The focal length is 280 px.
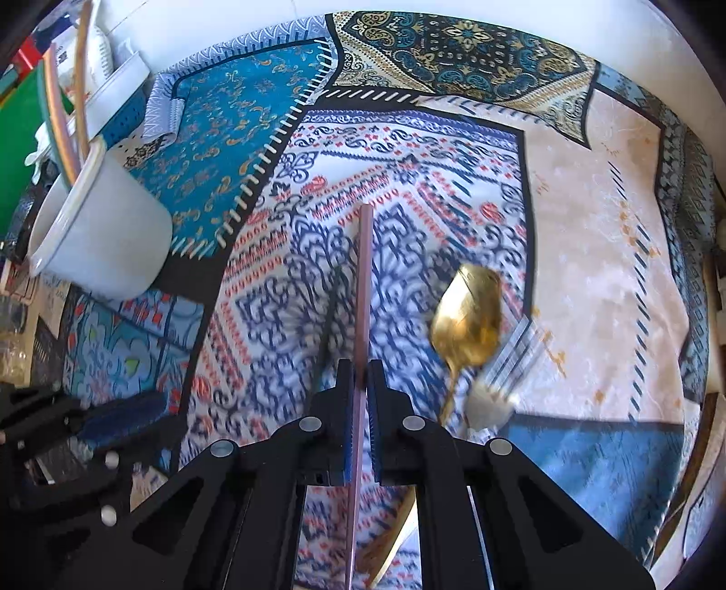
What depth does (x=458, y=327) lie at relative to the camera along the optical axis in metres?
0.119

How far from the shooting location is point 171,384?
0.139 m

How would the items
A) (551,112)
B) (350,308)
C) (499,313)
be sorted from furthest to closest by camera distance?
(551,112)
(350,308)
(499,313)

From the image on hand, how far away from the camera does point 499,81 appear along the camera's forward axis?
0.546 feet

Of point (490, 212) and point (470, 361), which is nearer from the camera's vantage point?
point (470, 361)

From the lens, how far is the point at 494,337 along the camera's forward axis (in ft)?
0.382

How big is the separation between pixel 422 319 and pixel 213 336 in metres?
0.114

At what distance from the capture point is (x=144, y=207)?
0.450 ft

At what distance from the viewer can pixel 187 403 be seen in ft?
0.443

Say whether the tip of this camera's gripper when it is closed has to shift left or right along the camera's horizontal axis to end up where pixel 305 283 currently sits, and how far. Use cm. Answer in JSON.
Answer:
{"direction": "left", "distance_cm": 2.7}

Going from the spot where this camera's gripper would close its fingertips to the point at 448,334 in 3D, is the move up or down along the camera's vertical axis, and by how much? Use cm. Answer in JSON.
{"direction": "up", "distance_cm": 2.1}

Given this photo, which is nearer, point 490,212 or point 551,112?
point 490,212

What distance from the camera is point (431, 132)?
0.541ft

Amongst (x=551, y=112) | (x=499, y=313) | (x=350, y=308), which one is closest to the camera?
(x=499, y=313)

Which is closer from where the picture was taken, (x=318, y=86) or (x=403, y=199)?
(x=403, y=199)

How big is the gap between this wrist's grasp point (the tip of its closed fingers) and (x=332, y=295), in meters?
0.042

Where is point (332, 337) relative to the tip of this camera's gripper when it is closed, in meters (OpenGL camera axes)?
(-0.012, 0.018, -0.006)

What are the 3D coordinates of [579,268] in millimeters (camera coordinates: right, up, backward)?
(130, 18, -123)

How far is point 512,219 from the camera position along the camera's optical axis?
13.7 cm

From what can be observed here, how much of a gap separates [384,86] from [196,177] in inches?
6.81

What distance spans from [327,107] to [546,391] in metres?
0.246

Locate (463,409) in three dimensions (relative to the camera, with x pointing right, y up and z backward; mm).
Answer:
(51, -51, -117)

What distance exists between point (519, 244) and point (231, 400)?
17.7cm

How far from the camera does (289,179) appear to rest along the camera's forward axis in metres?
0.167

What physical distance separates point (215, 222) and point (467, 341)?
167 mm

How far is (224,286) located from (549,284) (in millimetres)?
182

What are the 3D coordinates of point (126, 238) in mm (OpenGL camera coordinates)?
(-139, 37, -125)
